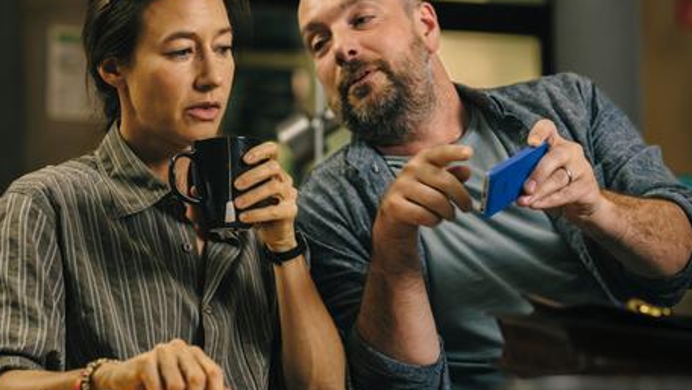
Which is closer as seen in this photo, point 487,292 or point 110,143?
point 110,143

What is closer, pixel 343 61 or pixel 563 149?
pixel 563 149

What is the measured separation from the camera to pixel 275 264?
160 cm

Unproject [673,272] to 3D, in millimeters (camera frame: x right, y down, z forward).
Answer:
(456, 108, 1942)

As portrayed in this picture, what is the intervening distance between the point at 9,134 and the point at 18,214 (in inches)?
101

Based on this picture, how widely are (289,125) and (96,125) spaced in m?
0.54

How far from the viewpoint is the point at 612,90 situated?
205 inches

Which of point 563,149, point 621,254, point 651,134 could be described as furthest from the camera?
point 651,134

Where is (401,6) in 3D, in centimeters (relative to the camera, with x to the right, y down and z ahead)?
(9, -29, 216)

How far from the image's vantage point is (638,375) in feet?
3.10

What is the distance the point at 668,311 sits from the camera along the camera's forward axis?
2.10 m

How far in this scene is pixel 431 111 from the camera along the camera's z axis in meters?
2.17

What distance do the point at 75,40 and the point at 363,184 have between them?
231 centimetres

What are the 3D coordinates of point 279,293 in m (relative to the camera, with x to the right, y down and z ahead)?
(-0.08, 0.11, 1.59)

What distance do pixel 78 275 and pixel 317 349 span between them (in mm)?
286

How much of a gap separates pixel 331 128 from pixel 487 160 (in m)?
0.32

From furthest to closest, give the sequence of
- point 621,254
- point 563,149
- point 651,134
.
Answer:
1. point 651,134
2. point 621,254
3. point 563,149

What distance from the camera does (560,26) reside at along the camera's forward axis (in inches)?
209

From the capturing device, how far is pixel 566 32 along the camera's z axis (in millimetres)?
5305

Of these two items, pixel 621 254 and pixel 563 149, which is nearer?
pixel 563 149

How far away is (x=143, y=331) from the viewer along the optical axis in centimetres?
154

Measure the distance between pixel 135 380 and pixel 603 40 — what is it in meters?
4.30

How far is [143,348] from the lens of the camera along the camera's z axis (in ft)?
5.03
